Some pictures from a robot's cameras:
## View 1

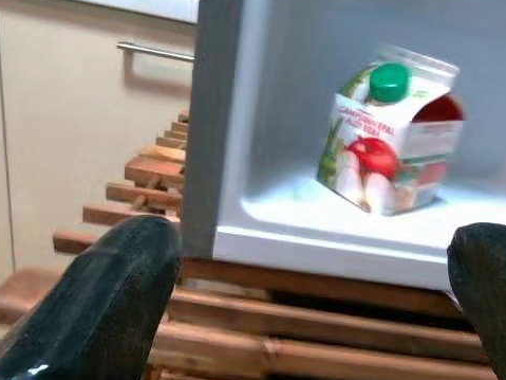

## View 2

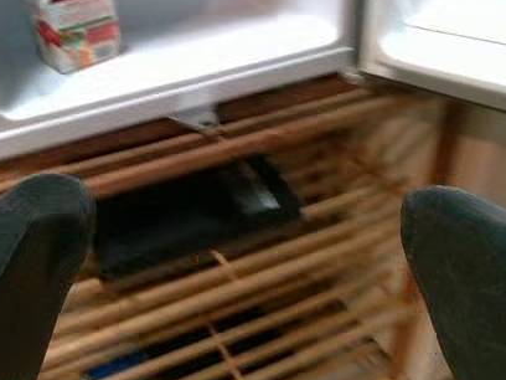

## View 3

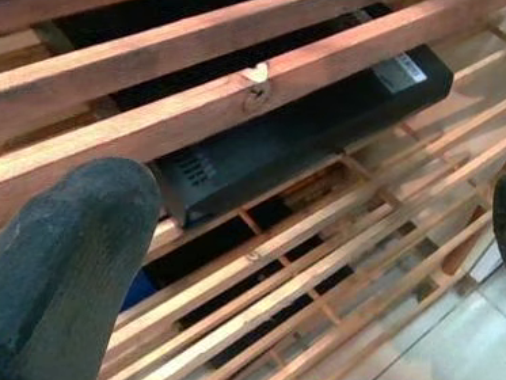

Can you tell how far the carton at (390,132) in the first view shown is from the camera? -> Roughly 0.279 m.
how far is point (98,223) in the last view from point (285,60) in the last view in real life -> It comes to 0.131 m.
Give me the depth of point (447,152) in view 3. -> Maybe 0.455 m.
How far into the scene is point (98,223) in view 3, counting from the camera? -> Its depth is about 0.079 m.
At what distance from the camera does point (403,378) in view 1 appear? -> About 0.232 m from the camera.
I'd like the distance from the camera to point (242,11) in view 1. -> Point (242,11) in view 1 sits about 0.235 m away.
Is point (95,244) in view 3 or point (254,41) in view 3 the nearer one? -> Point (95,244) in view 3.
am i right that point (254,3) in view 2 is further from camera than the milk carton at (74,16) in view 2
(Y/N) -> Y
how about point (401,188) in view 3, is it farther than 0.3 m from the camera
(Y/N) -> Y
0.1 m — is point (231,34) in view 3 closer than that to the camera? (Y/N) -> N
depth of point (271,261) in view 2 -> Somewhere near 0.602 m.
